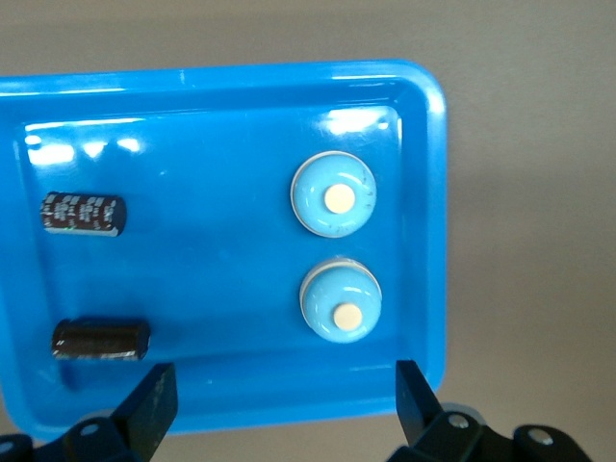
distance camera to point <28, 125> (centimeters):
27
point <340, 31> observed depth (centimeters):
27
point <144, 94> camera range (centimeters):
24
